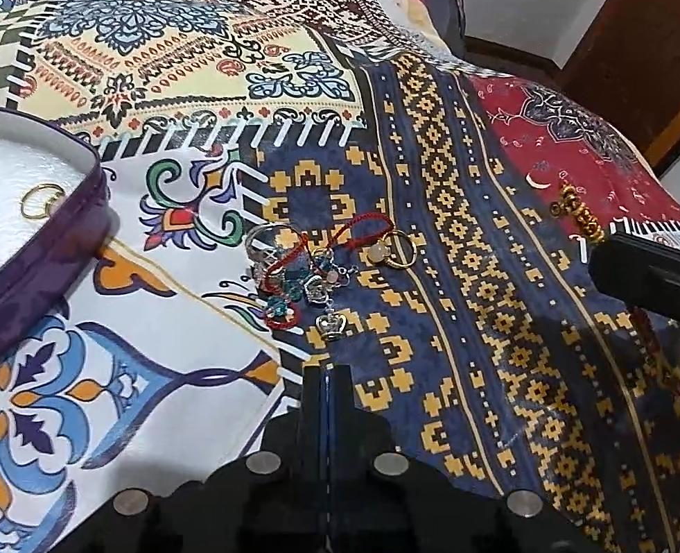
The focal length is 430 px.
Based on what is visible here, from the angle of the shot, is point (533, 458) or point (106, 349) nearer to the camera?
point (106, 349)

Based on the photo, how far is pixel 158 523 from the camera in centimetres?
6.3

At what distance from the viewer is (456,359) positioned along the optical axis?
0.549 feet

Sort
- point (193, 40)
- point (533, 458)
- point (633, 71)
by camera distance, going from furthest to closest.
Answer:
point (633, 71) → point (193, 40) → point (533, 458)

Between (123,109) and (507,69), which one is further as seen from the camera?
(507,69)

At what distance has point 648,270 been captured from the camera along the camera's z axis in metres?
0.104

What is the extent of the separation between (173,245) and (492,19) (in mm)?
1969

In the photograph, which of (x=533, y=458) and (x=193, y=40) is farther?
(x=193, y=40)

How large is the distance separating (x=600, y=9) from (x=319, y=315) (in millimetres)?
2205

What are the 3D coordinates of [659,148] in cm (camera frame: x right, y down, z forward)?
(89.2, -35.0, 89.9)

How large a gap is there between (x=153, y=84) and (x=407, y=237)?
0.454 feet

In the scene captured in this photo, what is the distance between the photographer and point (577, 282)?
0.591 feet

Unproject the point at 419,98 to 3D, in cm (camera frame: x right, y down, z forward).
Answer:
(4.5, -9.8, 21.9)

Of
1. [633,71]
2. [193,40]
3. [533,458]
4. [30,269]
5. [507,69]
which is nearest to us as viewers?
[30,269]

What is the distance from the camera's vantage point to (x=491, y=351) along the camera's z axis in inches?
7.01

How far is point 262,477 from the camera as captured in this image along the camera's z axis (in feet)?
0.252

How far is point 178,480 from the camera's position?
0.353 feet

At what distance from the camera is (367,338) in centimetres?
15.8

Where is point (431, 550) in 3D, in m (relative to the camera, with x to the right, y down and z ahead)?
(0.015, 0.045, 0.058)

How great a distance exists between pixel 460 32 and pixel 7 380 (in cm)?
161.0

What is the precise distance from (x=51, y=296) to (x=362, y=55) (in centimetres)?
21.7

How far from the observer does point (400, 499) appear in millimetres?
74

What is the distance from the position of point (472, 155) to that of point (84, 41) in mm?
221
